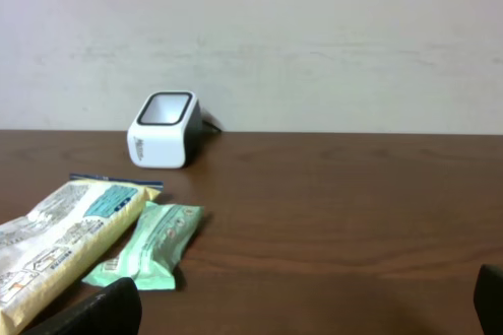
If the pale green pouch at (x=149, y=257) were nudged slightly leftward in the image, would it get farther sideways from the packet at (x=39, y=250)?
no
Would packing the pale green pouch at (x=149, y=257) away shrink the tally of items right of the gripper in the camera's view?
no
